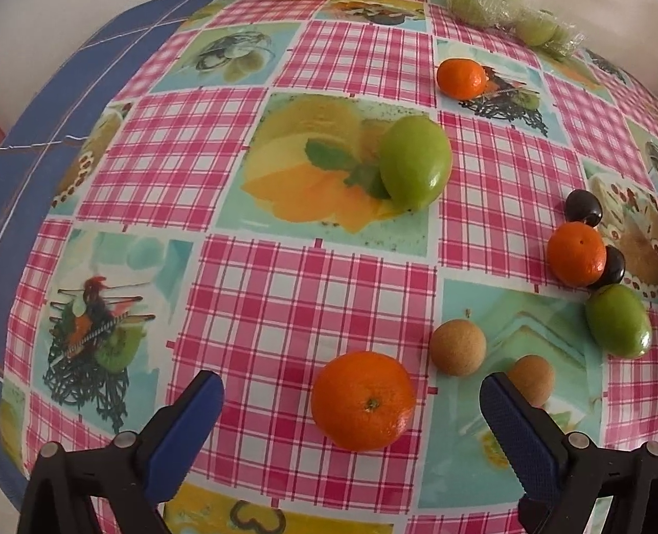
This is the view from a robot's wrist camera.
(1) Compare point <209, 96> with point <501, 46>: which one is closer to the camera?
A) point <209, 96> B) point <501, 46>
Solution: A
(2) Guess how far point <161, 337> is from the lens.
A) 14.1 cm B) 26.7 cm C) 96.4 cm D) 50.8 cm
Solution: A
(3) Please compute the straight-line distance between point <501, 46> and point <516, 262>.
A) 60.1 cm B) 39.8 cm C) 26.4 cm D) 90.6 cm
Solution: C
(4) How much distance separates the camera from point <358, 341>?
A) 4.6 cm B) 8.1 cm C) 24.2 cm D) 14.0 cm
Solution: D
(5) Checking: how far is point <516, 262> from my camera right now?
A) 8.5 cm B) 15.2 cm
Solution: B
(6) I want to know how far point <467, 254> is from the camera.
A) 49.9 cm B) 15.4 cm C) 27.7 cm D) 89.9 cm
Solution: B
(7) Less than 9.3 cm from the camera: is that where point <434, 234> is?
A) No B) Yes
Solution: A
